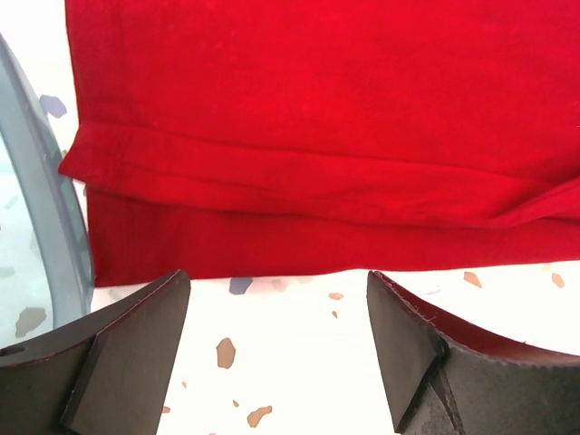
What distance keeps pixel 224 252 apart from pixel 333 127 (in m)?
0.099

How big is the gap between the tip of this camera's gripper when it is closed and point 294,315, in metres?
0.081

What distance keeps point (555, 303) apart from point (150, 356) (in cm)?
25.7

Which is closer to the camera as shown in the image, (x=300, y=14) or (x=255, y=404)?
(x=300, y=14)

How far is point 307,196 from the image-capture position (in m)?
0.213

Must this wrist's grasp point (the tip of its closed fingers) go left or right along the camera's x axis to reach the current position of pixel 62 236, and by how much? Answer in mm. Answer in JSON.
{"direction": "left", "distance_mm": 83}

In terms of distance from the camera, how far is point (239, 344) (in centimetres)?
21.9

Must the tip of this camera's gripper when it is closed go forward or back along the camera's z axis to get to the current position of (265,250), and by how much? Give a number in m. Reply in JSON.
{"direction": "forward", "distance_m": 0.066}

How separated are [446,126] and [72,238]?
0.209 metres

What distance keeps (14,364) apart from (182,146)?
6.30 inches

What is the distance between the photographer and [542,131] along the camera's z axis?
224 mm

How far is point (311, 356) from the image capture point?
224 mm

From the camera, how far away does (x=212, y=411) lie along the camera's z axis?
0.726 feet

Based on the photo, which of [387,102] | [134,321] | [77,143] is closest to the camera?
[134,321]

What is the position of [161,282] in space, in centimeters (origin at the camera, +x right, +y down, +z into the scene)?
(-4.8, 2.2, 12.6)

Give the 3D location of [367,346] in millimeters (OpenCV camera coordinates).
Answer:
(46, 82, 228)

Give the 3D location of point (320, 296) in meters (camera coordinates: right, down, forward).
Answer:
(0.015, 0.048, 0.221)

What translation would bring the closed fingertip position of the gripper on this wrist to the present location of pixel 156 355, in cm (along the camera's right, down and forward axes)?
(-3.6, 1.9, -3.6)

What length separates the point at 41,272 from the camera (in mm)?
203

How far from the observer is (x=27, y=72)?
19.2 centimetres

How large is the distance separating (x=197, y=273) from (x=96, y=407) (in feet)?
0.442

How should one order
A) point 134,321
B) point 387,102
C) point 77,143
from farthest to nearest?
point 387,102 > point 77,143 > point 134,321

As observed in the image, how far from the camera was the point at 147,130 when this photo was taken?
0.199 metres

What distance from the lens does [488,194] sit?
223 millimetres

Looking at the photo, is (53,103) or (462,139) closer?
(53,103)

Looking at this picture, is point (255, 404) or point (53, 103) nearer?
point (53, 103)

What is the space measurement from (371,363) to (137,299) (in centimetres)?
17.0
